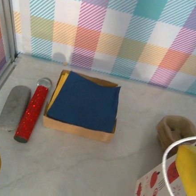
breadth of the napkin box at x=85, y=104 (inches) ... 8
real distance the napkin box at x=85, y=104 to the red glitter tube at x=31, y=113 (inches) ... 7
the red glitter tube at x=31, y=113 distance from viewpoint (inches) ... 20
